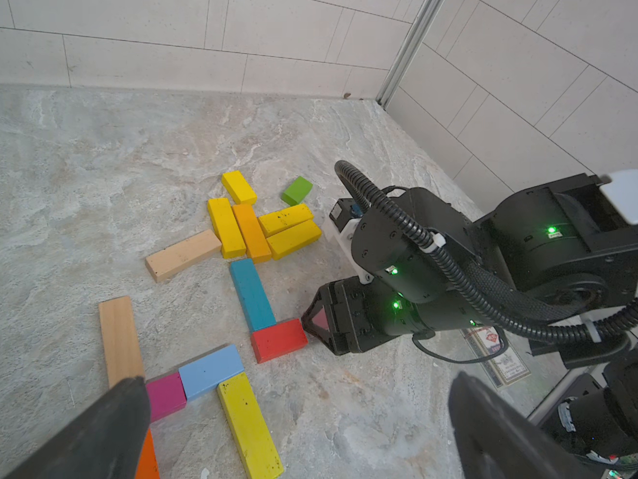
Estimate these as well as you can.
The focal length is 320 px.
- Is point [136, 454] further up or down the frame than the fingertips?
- Down
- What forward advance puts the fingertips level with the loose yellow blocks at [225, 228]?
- Approx. 32.1cm
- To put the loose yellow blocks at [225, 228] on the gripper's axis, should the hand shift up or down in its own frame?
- Down
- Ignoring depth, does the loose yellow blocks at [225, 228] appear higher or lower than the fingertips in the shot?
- Higher
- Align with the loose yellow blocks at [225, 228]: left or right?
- Left
